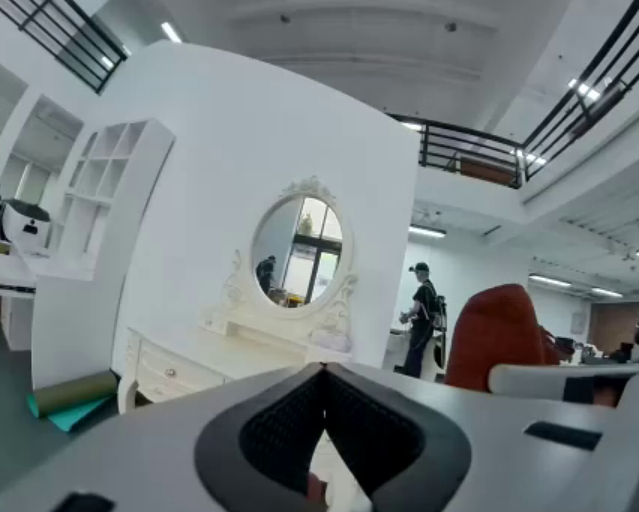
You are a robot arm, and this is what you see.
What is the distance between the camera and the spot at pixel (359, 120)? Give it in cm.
116.5
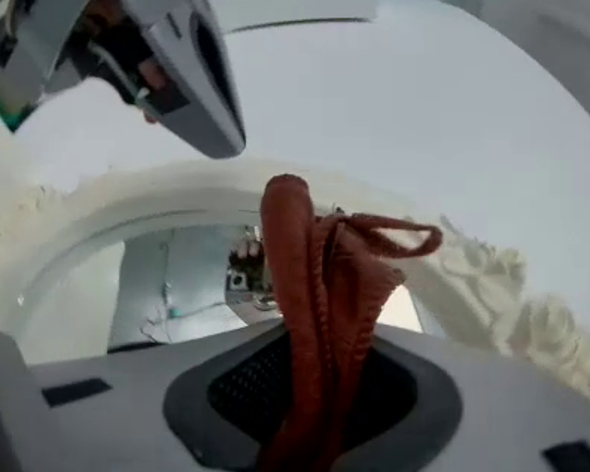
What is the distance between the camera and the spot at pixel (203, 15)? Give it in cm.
8.6
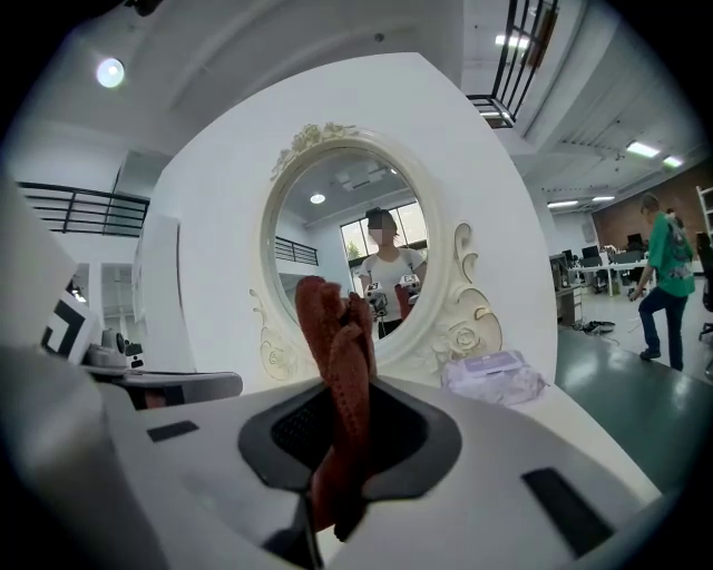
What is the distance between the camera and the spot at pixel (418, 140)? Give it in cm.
33.4
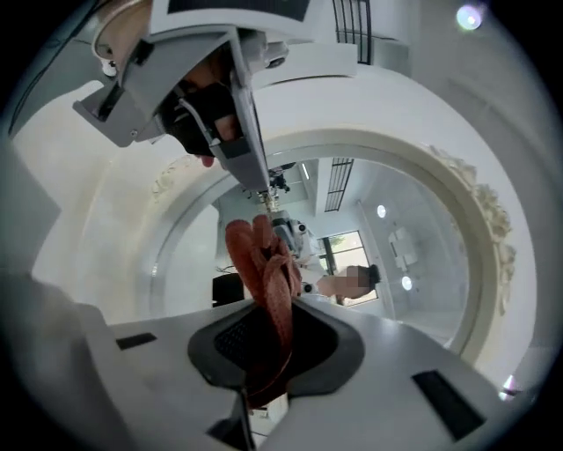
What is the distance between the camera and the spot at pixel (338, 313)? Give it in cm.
6.7
